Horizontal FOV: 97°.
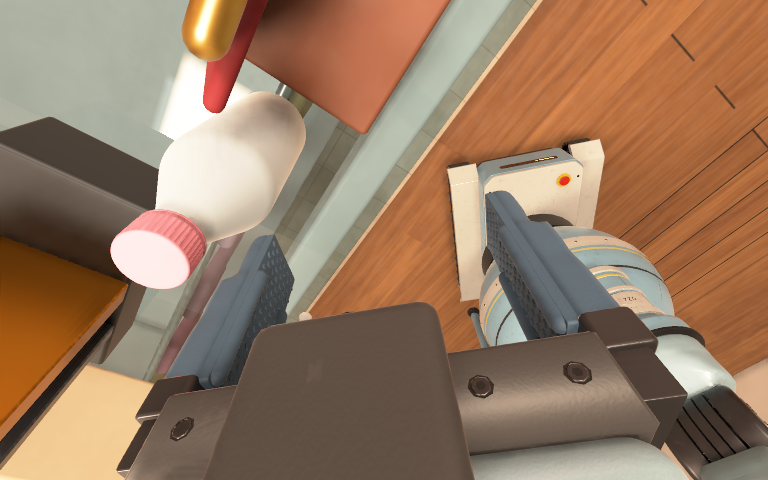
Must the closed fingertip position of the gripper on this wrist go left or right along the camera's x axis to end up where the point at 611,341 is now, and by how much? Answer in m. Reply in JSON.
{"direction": "right", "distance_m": 0.051}

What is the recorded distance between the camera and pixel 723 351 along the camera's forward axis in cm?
203.4

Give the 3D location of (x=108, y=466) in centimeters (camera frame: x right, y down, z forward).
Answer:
(-36.6, 30.1, 45.1)

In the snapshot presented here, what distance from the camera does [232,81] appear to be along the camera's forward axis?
0.508 feet

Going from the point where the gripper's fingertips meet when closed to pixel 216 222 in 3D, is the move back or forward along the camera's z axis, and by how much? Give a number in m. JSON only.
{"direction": "forward", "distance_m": 0.028}

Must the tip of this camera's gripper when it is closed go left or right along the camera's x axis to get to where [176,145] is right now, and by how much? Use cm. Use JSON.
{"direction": "left", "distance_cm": 12.2}

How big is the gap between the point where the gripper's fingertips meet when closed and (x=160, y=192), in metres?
0.125

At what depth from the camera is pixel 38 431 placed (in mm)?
438

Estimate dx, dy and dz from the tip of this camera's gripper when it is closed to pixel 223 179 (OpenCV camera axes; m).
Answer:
(-0.090, -0.034, 0.034)

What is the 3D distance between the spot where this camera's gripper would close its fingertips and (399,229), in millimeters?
1333

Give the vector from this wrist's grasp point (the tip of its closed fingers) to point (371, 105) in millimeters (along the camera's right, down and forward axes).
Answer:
(-10, -108, 114)

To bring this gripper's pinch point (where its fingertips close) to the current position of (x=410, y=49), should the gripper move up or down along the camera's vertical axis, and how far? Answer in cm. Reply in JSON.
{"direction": "up", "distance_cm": 14.1}

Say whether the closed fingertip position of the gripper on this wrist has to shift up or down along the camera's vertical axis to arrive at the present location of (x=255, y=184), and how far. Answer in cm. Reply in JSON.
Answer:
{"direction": "up", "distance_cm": 3.4}

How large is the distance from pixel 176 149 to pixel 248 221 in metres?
0.057

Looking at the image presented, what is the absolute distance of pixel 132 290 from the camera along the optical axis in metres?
0.376

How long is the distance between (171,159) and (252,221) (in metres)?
0.056

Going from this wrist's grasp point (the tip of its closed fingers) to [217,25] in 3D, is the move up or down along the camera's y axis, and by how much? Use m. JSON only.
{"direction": "up", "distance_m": 0.073}

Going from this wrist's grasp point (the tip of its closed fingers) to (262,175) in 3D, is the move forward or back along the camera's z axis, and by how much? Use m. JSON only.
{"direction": "forward", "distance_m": 0.056}

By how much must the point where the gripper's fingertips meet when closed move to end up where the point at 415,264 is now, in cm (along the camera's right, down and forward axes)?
(14.9, 11.6, 144.0)

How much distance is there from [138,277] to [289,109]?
20.3 centimetres
